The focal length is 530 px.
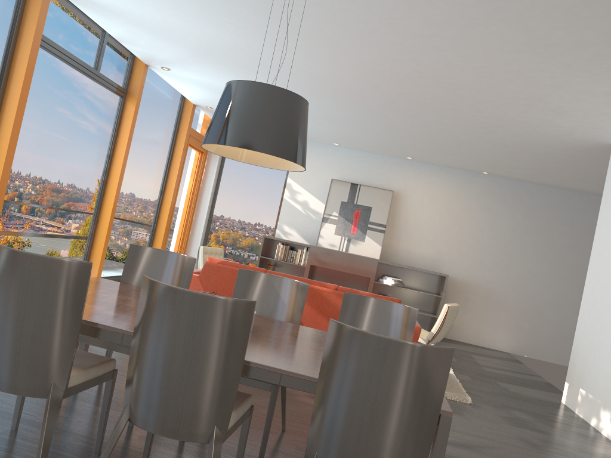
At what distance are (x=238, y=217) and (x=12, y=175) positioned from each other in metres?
5.38

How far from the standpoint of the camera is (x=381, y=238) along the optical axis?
9802mm

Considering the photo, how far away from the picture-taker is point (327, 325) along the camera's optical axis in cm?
538

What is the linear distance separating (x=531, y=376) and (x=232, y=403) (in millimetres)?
6748

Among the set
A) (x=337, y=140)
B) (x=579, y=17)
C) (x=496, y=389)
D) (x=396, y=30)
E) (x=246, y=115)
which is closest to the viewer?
(x=246, y=115)

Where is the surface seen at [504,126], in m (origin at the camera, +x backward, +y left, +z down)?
(-6.62, -2.49, -1.22)

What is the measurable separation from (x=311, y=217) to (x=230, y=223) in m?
1.65

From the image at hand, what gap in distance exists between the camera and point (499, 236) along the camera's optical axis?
9.83 m

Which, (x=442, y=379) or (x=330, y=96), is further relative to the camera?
(x=330, y=96)

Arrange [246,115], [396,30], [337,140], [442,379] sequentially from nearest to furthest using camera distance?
[442,379], [246,115], [396,30], [337,140]

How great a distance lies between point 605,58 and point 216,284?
4056mm

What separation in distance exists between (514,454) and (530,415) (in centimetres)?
149

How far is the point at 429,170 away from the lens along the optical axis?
10.1 metres

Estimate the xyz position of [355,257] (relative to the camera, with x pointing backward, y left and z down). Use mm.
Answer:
(-9469, -902, 601)

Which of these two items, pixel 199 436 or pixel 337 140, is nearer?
pixel 199 436

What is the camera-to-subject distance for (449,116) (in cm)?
670

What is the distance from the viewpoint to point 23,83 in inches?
200

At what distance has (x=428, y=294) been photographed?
9.78 meters

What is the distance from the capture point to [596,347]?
18.6 feet

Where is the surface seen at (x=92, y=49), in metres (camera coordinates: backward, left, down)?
(-6.36, 2.57, -2.10)

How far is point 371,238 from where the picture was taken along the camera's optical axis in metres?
9.82

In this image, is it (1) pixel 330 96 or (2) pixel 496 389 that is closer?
(2) pixel 496 389

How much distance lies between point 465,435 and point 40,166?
509 centimetres
